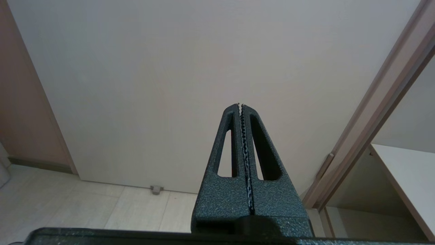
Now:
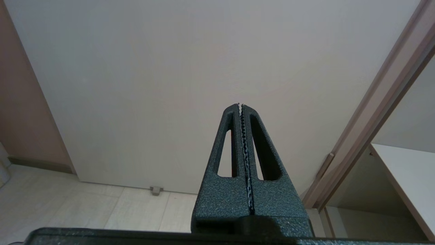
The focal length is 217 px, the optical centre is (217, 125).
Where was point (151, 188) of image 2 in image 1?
[151, 187]
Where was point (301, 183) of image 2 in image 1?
[301, 183]
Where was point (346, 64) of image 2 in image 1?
[346, 64]
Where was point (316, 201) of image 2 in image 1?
[316, 201]
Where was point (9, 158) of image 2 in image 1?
[9, 158]
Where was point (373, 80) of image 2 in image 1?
[373, 80]
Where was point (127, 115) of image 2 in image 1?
[127, 115]
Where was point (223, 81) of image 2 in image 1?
[223, 81]
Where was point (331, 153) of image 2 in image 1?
[331, 153]
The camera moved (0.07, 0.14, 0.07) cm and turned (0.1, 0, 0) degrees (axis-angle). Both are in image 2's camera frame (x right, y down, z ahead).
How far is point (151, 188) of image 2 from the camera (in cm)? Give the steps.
Match in image 1: (151, 187)
Lens distortion: small
Without the rotation = (151, 187) rotated by (-0.1, 0, 0) degrees = (151, 187)
Disparity in y = 187 - 188 = -1 px, too small to triangulate
Depth ≈ 88.8 cm
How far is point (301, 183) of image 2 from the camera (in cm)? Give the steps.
Match in image 1: (301, 183)
Lens distortion: small
Without the rotation = (301, 183) rotated by (-0.1, 0, 0) degrees = (301, 183)
Disparity in x = 301 - 301 = 0 px, too small to triangulate
Depth ≈ 80.2 cm
